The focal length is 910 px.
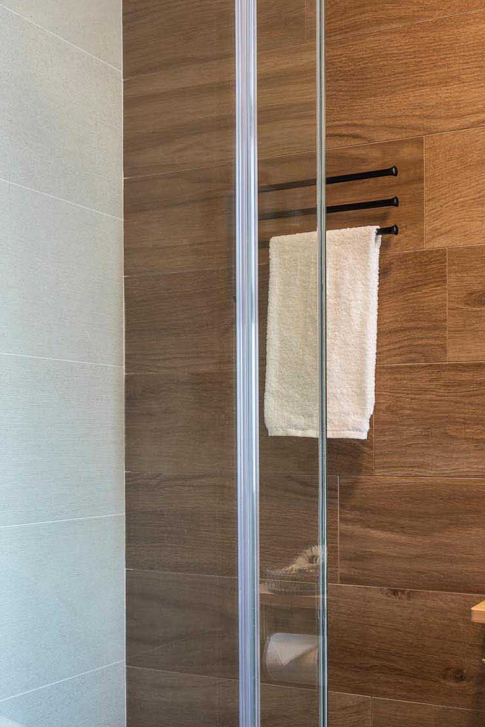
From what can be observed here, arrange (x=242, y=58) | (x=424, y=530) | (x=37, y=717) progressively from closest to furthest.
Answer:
(x=37, y=717)
(x=242, y=58)
(x=424, y=530)

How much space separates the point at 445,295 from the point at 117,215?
0.83 m

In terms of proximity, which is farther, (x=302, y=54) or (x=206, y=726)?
(x=302, y=54)

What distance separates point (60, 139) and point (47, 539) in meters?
0.46

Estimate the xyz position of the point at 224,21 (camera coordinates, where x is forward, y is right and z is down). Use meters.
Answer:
(1.21, -0.02, -0.43)

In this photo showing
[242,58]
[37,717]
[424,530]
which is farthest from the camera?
[424,530]

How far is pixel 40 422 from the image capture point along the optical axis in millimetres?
1066

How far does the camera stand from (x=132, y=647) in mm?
1095

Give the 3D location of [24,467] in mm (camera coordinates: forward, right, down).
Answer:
(1056, -240, 120)

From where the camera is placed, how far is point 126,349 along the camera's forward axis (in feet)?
3.65

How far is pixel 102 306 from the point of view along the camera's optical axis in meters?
1.10

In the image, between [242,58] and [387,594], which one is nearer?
[242,58]

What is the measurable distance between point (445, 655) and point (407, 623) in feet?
0.32

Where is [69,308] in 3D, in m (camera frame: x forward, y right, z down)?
(1.10, -0.19, -0.06)

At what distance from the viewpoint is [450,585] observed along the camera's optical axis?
66.9 inches

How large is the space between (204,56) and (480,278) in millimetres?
748

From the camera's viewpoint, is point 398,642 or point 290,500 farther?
point 398,642

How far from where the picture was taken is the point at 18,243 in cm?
108

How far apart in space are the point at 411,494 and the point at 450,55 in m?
0.85

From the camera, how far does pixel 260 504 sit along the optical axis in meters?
1.20

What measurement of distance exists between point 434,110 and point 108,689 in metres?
1.25

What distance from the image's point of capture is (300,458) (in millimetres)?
1294

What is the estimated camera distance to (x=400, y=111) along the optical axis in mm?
1837
